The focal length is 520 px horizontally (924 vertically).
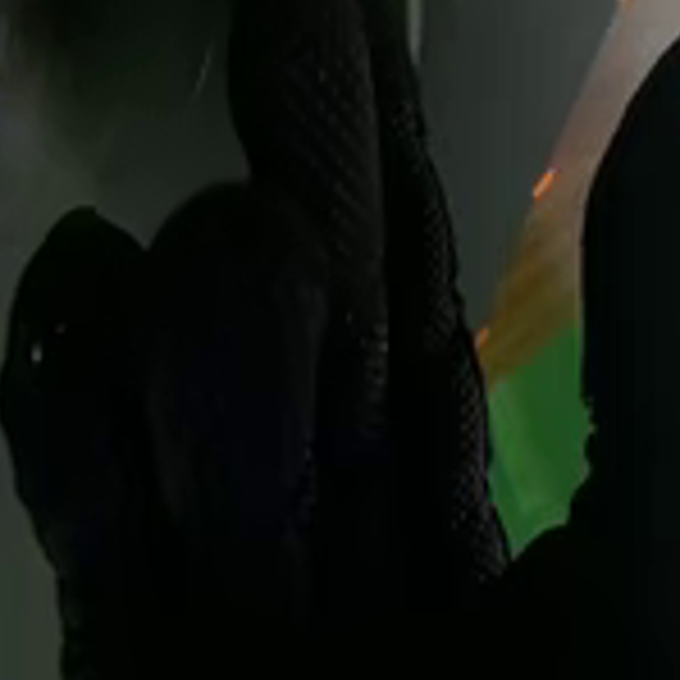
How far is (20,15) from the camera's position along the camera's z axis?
0.090m

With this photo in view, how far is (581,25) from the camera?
0.665ft

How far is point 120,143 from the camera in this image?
4.64 inches

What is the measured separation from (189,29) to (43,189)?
0.130 feet

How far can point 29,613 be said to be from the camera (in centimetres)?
25.3

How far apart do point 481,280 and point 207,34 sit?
0.238 meters

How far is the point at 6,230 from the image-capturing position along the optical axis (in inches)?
4.54

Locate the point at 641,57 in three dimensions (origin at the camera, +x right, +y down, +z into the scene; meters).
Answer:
(0.147, -0.078, 0.255)

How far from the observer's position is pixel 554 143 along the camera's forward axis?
0.256 metres

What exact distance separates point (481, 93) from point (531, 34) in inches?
0.80

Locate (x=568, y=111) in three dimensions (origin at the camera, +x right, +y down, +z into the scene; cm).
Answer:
(10.6, -6.0, 24.2)

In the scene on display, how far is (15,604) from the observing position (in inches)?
9.39

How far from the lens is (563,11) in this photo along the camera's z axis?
0.623 ft

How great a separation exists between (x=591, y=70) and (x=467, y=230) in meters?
0.067

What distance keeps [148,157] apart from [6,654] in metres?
0.228

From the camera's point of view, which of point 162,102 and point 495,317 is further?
point 495,317

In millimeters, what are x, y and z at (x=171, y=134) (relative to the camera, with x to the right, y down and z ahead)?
(-42, -28, 124)

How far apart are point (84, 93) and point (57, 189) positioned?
0.061ft

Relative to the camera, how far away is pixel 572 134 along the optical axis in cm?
26.2
